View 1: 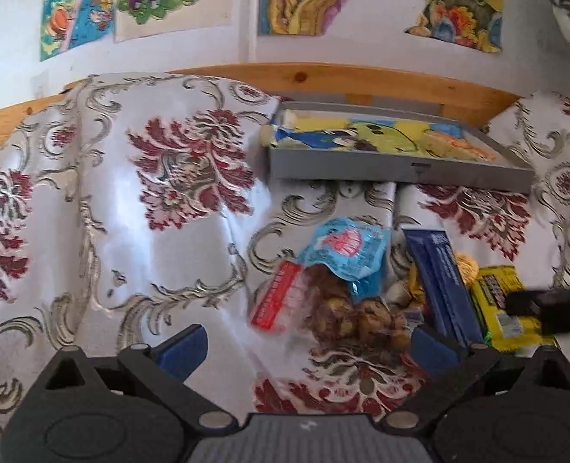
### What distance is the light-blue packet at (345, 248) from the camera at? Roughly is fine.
~10 in.

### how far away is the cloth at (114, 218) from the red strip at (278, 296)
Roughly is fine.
~6 in.

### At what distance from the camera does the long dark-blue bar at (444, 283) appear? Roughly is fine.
~9 in.

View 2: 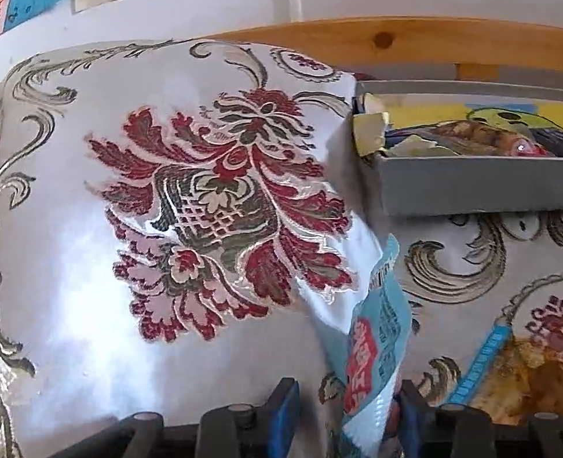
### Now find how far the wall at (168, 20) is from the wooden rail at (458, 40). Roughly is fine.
~14 in.

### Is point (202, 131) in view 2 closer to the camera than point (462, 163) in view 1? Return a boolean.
True

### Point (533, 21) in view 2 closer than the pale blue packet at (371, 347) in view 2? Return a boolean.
False

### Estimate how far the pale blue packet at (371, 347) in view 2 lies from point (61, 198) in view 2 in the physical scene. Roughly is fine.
~6 in.

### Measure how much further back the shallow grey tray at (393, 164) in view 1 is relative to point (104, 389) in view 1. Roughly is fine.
~11 in.

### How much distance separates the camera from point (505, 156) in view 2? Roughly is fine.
~9 in.

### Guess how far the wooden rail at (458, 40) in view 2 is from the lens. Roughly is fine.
~16 in.

